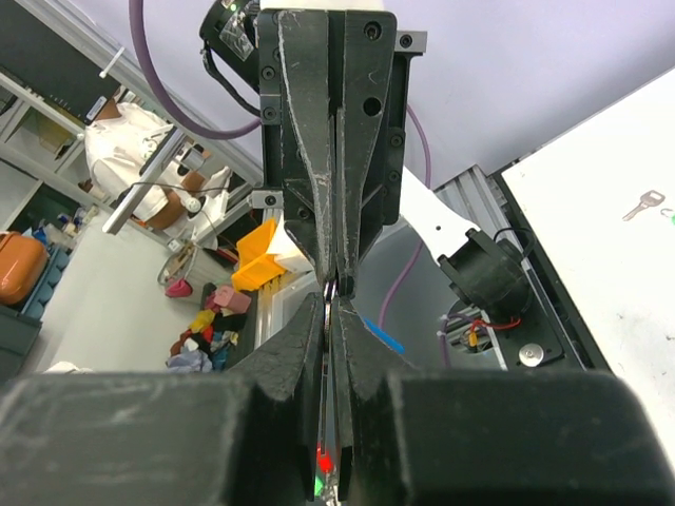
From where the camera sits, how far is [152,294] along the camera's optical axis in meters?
2.582

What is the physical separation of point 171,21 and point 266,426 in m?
0.632

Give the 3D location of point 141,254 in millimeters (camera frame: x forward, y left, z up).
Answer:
(2685, 1256, -20)

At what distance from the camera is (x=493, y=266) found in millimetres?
475

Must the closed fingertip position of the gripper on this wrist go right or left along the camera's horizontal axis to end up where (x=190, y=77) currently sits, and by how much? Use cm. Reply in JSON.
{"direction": "left", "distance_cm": 20.8}

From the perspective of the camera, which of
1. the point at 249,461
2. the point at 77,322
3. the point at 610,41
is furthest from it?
the point at 77,322

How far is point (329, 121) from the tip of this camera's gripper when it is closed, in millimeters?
76

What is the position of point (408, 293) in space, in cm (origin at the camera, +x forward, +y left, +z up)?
(71.8, -12.7, -7.3)

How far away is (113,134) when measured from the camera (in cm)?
143.1

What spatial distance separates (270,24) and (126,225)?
286.1 cm

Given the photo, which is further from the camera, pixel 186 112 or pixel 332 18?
pixel 186 112

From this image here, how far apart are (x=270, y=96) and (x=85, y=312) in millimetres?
2432

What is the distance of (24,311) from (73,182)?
1024mm

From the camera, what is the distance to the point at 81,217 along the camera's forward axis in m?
2.680

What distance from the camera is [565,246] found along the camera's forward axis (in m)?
0.573

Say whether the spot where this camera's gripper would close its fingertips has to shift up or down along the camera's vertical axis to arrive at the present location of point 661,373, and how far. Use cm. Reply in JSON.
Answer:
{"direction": "down", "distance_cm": 10.9}

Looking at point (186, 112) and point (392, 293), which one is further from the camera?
point (392, 293)

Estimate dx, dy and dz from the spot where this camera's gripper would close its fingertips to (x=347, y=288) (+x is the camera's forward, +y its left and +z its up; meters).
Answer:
(0.001, -0.007, 0.005)

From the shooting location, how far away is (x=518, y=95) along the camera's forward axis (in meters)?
0.665

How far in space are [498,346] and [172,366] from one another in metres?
2.135

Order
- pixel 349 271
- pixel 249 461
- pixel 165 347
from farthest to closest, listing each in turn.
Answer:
1. pixel 165 347
2. pixel 349 271
3. pixel 249 461

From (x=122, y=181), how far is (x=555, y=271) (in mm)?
1319

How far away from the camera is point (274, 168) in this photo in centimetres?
22.2

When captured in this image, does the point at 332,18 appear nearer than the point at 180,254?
Yes

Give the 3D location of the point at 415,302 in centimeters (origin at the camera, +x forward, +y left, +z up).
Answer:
(69.9, -13.4, -8.5)

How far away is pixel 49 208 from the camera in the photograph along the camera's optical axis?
2662 millimetres

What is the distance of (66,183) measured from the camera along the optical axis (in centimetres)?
262.9
